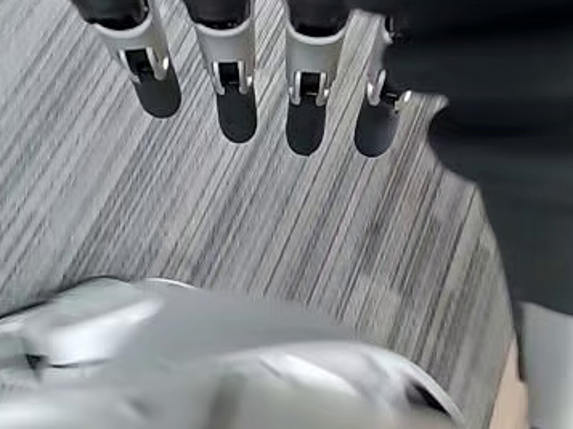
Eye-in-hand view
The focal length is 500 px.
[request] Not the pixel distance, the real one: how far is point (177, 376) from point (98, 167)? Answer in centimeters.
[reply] Close to 49.0 cm.
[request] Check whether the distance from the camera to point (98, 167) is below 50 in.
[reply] yes
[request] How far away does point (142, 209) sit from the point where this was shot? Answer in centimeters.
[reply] The camera is 63.1 cm from point (142, 209).
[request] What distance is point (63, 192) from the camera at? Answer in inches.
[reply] Looks like 23.7 in.
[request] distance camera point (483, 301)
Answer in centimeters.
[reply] Its depth is about 78.6 cm.
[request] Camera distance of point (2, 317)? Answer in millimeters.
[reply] The depth is 542 mm.
